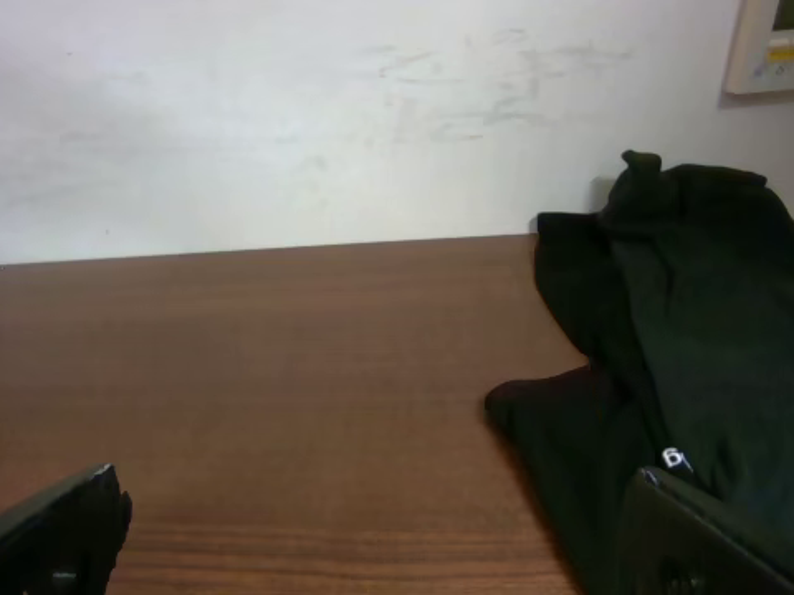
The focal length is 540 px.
In which lateral direction, left or right, does the black garment at (738, 331) sit relative to the gripper?
Answer:
right
Given the gripper's current pointing direction, how far ahead of the fingertips is the black garment at (738, 331) in mm? Number only.
Answer:
270
